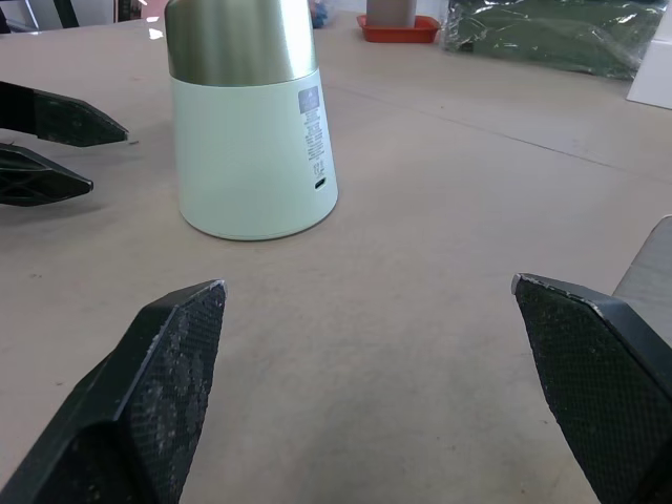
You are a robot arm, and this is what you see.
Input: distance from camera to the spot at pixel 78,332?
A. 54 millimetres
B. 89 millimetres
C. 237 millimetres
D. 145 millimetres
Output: D
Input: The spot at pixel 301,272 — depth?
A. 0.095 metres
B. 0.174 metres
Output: B
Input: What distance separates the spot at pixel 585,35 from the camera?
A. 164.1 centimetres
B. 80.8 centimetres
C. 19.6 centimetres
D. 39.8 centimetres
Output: D
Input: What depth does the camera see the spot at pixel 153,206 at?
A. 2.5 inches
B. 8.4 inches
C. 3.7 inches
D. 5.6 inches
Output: B
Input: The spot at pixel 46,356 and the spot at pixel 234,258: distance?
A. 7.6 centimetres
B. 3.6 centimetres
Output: A
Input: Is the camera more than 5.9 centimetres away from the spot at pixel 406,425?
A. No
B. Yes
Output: B
